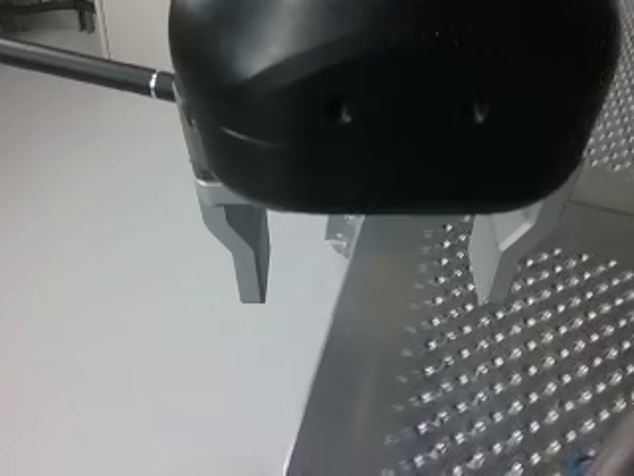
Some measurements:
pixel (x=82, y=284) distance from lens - 132.1 cm
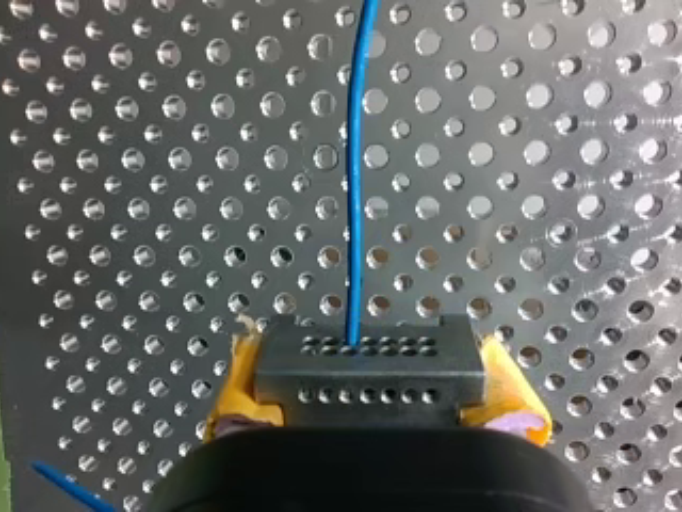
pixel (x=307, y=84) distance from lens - 24.7 cm
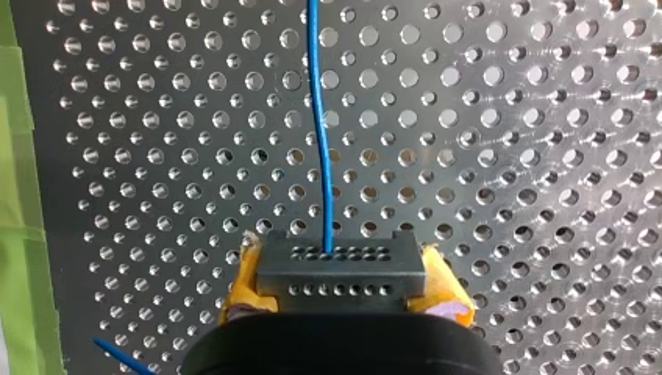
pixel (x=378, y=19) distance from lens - 22.9 cm
